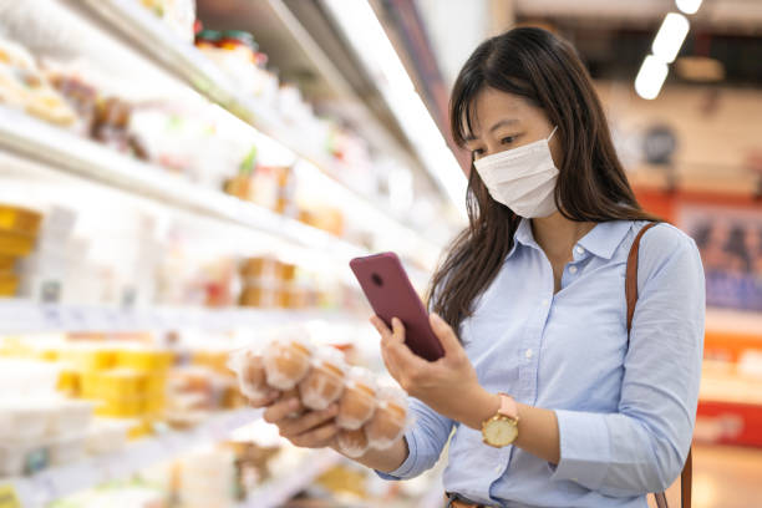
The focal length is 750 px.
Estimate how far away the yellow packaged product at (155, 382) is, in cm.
236.2
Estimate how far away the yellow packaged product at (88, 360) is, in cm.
223.6
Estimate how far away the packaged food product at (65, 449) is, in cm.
183.0
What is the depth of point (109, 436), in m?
1.954
